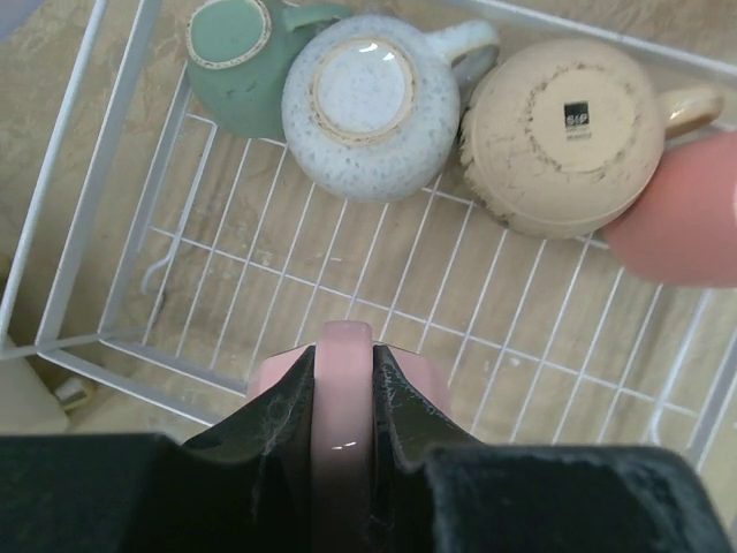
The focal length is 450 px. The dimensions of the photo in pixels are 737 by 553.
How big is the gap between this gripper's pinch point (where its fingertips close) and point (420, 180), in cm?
12.4

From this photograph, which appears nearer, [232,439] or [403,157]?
[232,439]

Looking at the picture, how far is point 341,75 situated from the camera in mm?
214

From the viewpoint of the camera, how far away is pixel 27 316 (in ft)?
1.243

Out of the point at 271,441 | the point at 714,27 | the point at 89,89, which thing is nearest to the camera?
the point at 271,441

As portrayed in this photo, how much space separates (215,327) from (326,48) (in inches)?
9.16

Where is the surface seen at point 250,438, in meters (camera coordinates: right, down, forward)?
(-0.021, 0.027, 0.076)

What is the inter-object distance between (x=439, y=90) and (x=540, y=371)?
220mm

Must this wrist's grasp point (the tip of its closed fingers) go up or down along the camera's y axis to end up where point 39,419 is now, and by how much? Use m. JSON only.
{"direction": "down", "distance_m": 0.064}

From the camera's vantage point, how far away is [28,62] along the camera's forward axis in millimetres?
373

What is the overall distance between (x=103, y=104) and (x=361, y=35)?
0.884ft

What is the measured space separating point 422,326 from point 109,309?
22.6 cm

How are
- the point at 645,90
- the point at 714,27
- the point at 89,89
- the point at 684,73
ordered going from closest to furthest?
the point at 645,90 < the point at 684,73 < the point at 714,27 < the point at 89,89

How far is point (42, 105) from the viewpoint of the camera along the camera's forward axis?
14.68 inches

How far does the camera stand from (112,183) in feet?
1.203

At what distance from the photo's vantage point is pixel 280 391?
0.101 meters

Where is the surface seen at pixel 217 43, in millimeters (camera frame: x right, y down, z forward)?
(-87, -131, 246)

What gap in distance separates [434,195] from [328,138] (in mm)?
137

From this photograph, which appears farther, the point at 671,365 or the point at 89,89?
the point at 89,89

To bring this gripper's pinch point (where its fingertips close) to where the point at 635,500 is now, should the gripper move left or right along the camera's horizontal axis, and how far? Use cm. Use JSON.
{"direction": "right", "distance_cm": 2.7}

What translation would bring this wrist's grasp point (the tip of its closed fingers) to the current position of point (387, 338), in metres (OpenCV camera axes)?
(0.018, 0.019, 0.197)

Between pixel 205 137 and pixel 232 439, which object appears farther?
pixel 205 137

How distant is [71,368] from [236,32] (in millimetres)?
213

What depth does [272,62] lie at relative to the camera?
0.817 feet

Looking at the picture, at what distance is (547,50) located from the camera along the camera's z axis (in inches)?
8.09

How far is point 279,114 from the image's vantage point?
0.275m

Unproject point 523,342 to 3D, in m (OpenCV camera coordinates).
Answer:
(0.112, 0.047, 0.336)
